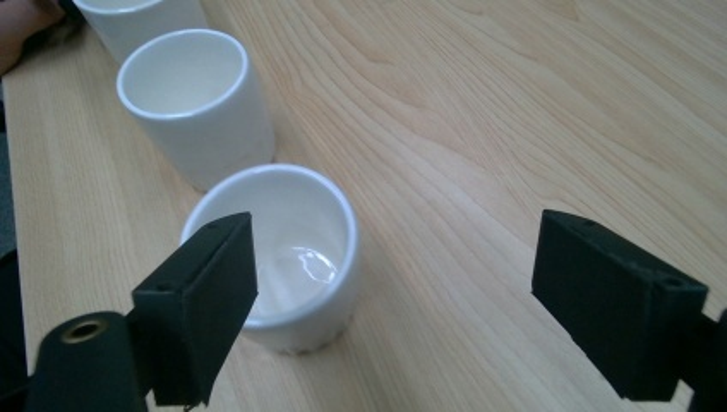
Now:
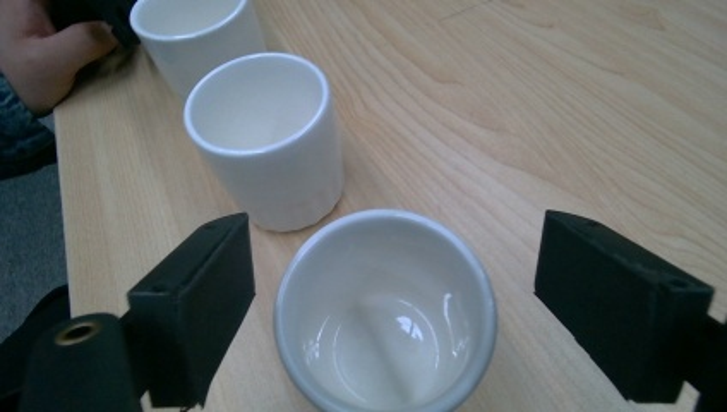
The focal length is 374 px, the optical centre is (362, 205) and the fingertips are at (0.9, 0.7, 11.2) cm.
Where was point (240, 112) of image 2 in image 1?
[174, 82]
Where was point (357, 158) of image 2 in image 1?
[290, 129]
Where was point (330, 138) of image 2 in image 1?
[253, 106]
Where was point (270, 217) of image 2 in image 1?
[201, 177]
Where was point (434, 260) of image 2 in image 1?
[326, 207]
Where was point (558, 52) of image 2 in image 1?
[482, 37]
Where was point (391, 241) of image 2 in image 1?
[291, 192]
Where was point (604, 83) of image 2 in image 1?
[518, 66]
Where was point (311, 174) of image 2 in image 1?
[235, 138]
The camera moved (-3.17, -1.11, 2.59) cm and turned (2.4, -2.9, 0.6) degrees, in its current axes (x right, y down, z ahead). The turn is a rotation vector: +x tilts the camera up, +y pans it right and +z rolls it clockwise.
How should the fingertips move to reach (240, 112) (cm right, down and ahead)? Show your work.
In image 1: (174, 82)
Lens distortion: small
With the camera's turn undone = (174, 82) rotated by (-2.4, 2.9, -0.6) degrees = (198, 104)
Shift in x = 198 - 240 = -42 px
Pixels from centre = 198 - 362 = -164 px
Depth = (focal length * move right - pixels from centre * move ahead) / shift = (374 * (-3.17) - (-164) * 2.59) / (-42) = (-1185.58 - (-424.76)) / (-42) = -760.82 / (-42) = 18.1 cm
Right of the camera = (x - centre x) * depth / focal length = (240 - 362) * 18.1 / 374 = -5.9 cm
Down from the camera = (y - centre y) * depth / focal length = (112 - 205) * 18.1 / 374 = -4.5 cm
From the fingertips = (right, down, depth) - fingertips = (-5.9, -4.5, 18.1) - (0.9, 0.7, 11.2) = (-6.8, -5.2, 6.9) cm
Between the fingers? no
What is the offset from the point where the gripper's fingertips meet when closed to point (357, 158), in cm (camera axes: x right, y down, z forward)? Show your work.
In image 1: (290, 129)
Lens distortion: small
With the camera's turn undone = (290, 129) rotated by (-2.4, 2.9, -0.6) degrees = (309, 146)
Shift in x = 309 - 357 = -48 px
Pixels from centre = 309 - 362 = -53 px
Depth = (focal length * move right - pixels from centre * move ahead) / shift = (374 * (-3.17) - (-53) * 2.59) / (-48) = (-1185.58 - (-137.27)) / (-48) = -1048.31 / (-48) = 21.8 cm
Right of the camera = (x - centre x) * depth / focal length = (357 - 362) * 21.8 / 374 = -0.3 cm
Down from the camera = (y - centre y) * depth / focal length = (158 - 205) * 21.8 / 374 = -2.7 cm
From the fingertips = (right, down, depth) - fingertips = (-0.3, -2.7, 21.8) - (0.9, 0.7, 11.2) = (-1.2, -3.4, 10.6) cm
Between the fingers? no
